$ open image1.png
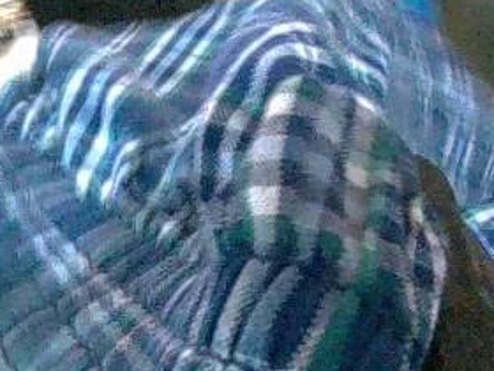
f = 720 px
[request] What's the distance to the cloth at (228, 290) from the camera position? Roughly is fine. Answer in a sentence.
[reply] In camera coordinates, the cloth at (228, 290) has a depth of 65 millimeters.
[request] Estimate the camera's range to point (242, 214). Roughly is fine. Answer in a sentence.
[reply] In camera coordinates, point (242, 214) has a depth of 66 millimeters.
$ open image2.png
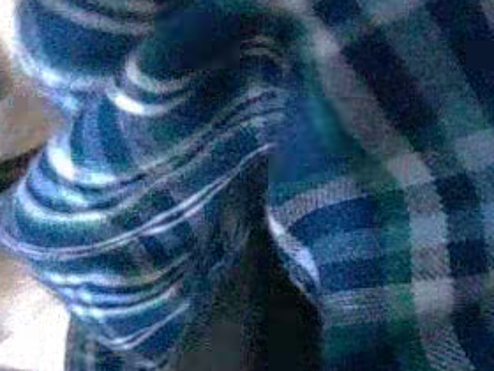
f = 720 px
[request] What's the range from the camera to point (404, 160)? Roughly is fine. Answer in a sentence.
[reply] The distance between the camera and point (404, 160) comes out to 59 millimeters.
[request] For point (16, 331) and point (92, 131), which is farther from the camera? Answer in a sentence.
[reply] Comparing point (16, 331) with point (92, 131), the object at greater depth is point (16, 331).
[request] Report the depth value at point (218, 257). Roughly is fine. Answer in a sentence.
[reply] From the lens, point (218, 257) is about 90 millimeters away.
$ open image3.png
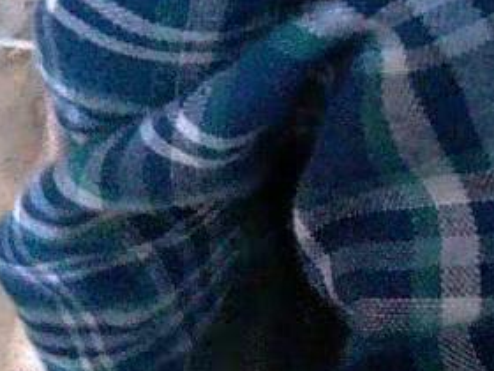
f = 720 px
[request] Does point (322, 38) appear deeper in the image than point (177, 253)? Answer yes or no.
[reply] no
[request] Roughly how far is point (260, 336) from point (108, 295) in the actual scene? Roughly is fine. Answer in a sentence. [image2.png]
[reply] Measured in 3D, the distance from point (260, 336) to point (108, 295) is 45 millimeters.
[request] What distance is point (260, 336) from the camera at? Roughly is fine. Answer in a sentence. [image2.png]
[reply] The depth of point (260, 336) is 64 millimeters.
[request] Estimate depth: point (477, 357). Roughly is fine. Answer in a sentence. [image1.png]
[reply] The z-distance from the camera to point (477, 357) is 61 millimeters.
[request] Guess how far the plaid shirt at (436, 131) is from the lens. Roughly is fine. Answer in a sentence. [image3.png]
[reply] The camera sees the plaid shirt at (436, 131) at a depth of 55 millimeters.
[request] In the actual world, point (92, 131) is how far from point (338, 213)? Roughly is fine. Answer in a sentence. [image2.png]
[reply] The direct distance between point (92, 131) and point (338, 213) works out to 33 millimeters.
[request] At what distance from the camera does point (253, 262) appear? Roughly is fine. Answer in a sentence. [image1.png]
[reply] Point (253, 262) appears at a camera distance of 64 millimeters.
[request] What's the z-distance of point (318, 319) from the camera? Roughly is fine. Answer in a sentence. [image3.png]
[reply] The camera sees point (318, 319) at a depth of 68 millimeters.
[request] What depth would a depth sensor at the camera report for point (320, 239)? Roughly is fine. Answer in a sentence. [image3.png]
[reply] From the lens, point (320, 239) is about 60 millimeters away.
